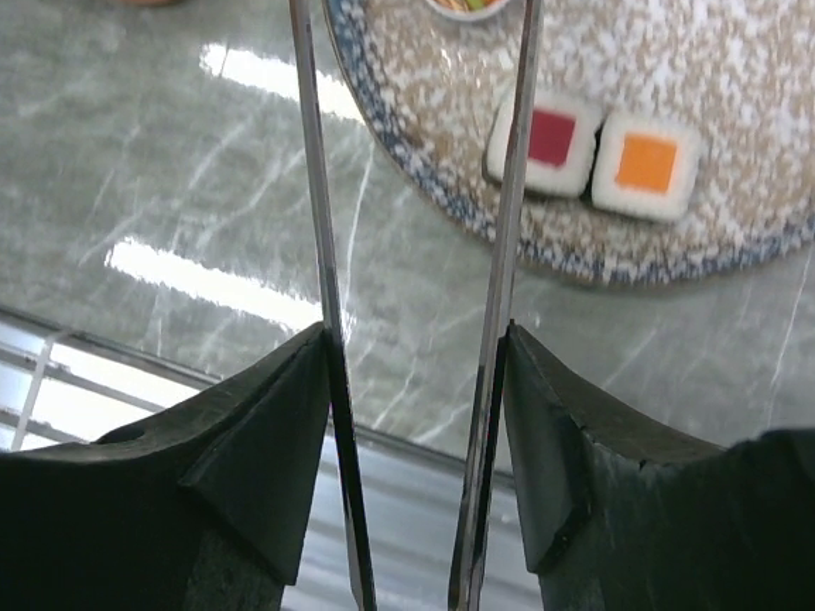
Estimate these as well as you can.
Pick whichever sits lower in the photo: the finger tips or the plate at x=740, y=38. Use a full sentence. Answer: In the photo, the finger tips appear lower than the plate at x=740, y=38.
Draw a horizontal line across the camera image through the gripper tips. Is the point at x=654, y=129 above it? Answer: Yes.
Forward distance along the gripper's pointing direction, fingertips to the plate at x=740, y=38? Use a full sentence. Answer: In the gripper's forward direction, the gap from the tips to the plate at x=740, y=38 measures 5.9 inches.
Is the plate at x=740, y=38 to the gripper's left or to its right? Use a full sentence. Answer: The side of the gripper that the plate at x=740, y=38 is on is the right.
